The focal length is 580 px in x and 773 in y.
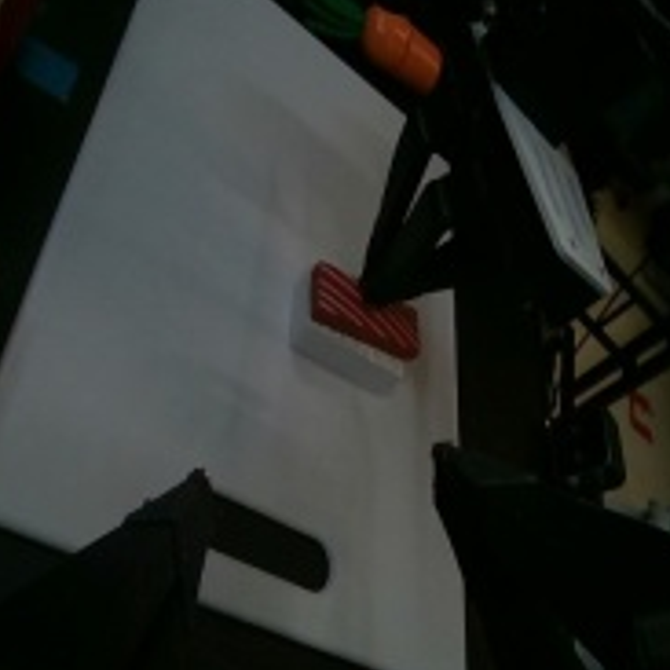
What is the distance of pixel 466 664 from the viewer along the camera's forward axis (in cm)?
32.2

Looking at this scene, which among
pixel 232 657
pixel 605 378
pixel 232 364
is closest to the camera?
pixel 232 657

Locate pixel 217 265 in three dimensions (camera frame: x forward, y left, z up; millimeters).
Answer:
(324, 66, 29)

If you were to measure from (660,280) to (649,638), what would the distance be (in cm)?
290.4

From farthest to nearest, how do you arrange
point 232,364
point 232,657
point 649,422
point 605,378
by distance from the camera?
point 649,422 > point 605,378 > point 232,364 > point 232,657

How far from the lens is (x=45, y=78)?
0.309 m

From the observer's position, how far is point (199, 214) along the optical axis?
13.02 inches

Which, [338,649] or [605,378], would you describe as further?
[605,378]

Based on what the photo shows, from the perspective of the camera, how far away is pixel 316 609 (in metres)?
0.279

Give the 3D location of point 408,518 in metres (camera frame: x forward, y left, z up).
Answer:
(0.336, -0.043, -0.081)

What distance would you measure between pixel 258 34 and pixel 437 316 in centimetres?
20.2

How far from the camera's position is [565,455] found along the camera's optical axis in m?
0.431

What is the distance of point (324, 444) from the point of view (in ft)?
1.049

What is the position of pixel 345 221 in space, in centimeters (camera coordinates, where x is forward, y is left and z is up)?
(40.5, -0.7, 5.8)

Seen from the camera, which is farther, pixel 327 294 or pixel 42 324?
pixel 327 294

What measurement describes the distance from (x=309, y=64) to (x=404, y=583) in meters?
0.297

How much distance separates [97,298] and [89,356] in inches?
0.97

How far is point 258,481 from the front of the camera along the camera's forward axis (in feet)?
0.940

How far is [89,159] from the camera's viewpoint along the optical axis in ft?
0.991

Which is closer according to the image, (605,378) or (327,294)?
(327,294)

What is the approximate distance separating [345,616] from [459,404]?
0.162 meters

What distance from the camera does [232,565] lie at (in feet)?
0.857

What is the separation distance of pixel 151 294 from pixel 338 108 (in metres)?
0.218
